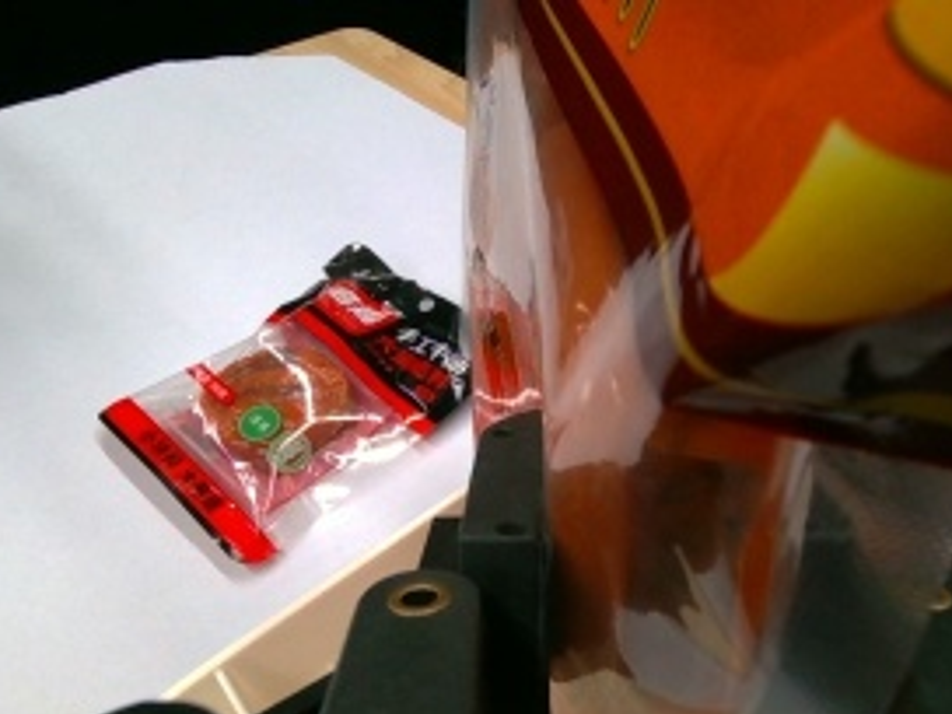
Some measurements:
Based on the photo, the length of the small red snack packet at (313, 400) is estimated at 150 millimeters.
